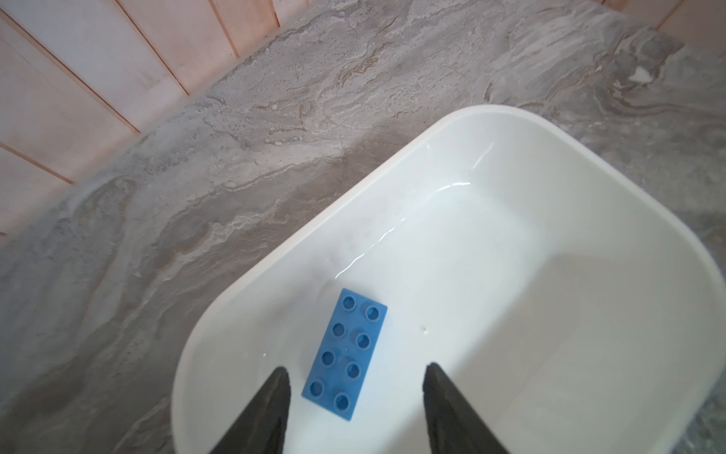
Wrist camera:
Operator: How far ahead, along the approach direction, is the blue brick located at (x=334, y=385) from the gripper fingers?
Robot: 3.4 cm.
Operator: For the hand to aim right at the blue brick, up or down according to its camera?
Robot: Down.
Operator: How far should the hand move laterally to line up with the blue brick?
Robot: Left 1.1 cm.
